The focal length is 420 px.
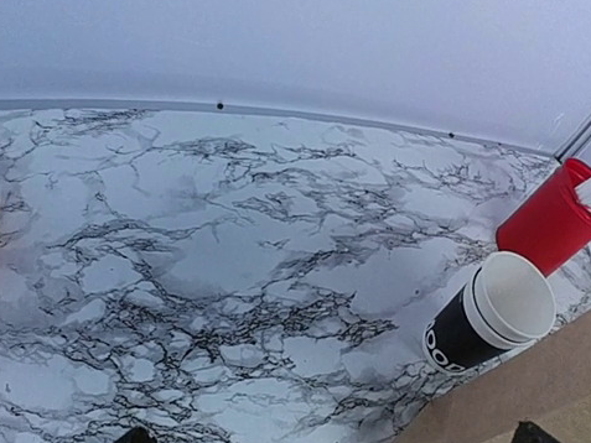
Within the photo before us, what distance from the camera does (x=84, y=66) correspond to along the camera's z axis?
47.9 centimetres

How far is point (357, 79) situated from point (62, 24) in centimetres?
41.6

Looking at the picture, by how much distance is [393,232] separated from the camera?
499mm

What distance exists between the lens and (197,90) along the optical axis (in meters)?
0.556

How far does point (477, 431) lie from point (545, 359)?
6.2 centimetres

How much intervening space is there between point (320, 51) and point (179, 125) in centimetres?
21.5

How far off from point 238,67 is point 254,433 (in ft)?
1.465

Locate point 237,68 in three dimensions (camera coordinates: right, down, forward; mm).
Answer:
(-81, -207, 542)

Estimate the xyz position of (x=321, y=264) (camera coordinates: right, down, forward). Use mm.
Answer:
(28, 45, 441)

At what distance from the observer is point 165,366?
33.0 cm

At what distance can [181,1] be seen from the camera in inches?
17.56

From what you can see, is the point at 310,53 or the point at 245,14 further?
the point at 310,53

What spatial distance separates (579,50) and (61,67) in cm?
82.6

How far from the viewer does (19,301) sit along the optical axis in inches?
12.68

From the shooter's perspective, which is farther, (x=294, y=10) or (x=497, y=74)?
(x=497, y=74)

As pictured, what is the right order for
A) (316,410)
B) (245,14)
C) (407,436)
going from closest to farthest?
(407,436)
(316,410)
(245,14)

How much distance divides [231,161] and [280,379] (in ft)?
0.865

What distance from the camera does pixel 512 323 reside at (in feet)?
1.006

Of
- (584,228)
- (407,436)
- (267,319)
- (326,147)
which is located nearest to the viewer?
(407,436)

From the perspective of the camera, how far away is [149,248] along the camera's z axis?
1.298ft

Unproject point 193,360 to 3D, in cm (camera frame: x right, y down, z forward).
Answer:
(-8.9, 11.9, 34.1)

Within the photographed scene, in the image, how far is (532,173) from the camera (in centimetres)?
70.7

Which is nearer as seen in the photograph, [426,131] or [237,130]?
[237,130]
